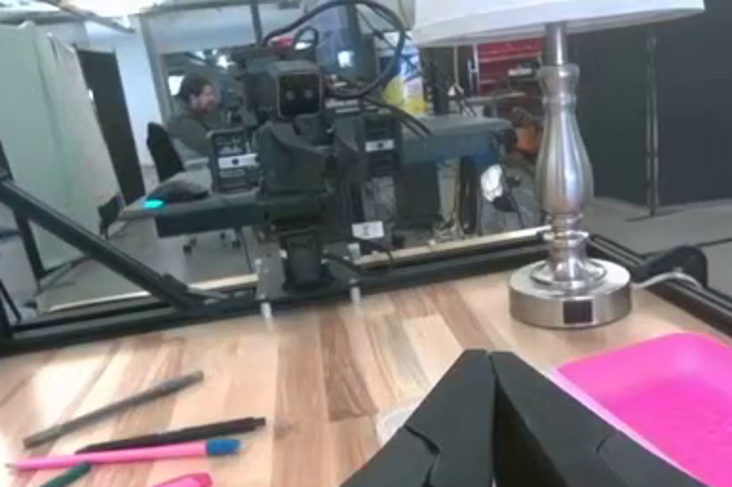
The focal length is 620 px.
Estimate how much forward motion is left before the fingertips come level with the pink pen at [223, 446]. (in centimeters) 28.7cm
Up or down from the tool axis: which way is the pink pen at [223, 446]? down
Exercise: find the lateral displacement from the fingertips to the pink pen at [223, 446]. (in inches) left by 6.4in
